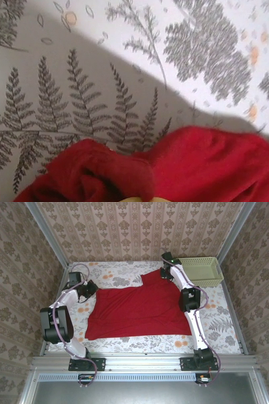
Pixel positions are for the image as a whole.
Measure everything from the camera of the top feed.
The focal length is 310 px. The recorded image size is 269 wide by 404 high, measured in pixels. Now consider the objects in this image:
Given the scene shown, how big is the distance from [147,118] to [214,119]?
0.08 m

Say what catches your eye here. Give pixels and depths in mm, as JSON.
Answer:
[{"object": "t-shirt", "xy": [239, 195], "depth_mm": 281}]

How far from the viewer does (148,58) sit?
0.753 feet

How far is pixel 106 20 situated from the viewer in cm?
20.6

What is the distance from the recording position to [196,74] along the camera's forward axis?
262 mm

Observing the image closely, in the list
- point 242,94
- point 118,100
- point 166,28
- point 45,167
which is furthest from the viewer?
point 242,94

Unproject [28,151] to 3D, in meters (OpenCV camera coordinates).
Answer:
(-0.060, 0.029, 0.178)

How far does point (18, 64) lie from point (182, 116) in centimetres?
13.5

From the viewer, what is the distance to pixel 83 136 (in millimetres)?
199

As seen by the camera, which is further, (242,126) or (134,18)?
(242,126)

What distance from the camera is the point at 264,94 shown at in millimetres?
329

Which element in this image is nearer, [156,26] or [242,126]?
[156,26]

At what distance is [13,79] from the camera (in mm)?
171

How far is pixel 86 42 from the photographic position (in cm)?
19.8

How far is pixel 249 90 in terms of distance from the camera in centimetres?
31.1

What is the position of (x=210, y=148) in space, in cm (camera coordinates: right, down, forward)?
(6.2, 3.9, 25.3)

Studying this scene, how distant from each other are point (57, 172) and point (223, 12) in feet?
0.68

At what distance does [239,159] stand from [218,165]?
3.1cm
